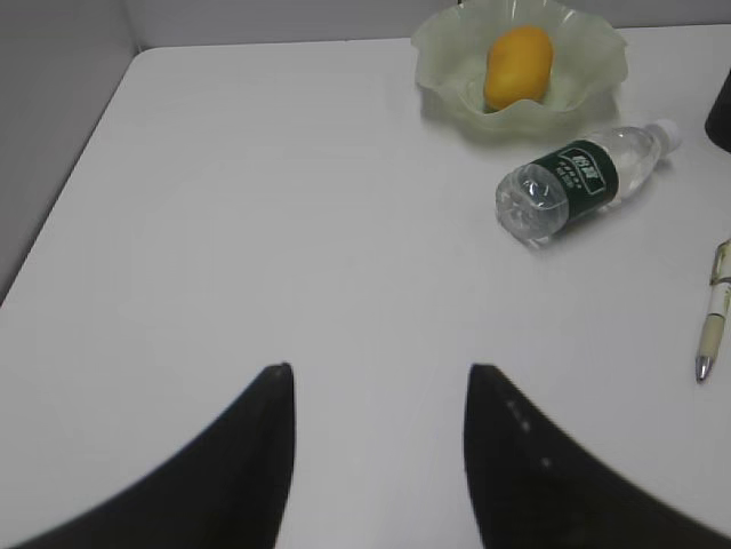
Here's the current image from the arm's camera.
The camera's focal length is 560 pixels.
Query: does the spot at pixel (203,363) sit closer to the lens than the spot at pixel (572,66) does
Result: yep
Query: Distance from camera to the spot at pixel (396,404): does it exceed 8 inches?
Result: yep
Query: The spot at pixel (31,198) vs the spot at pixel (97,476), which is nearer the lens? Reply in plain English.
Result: Between the spot at pixel (31,198) and the spot at pixel (97,476), the lens is nearest to the spot at pixel (97,476).
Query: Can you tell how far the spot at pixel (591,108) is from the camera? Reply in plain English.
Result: In this image, the depth of the spot at pixel (591,108) is roughly 22.5 inches.
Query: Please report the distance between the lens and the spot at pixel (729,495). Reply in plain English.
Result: From the lens, the spot at pixel (729,495) is about 12.6 inches away.
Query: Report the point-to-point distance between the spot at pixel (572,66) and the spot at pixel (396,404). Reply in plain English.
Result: The distance of the spot at pixel (572,66) from the spot at pixel (396,404) is about 16.7 inches.
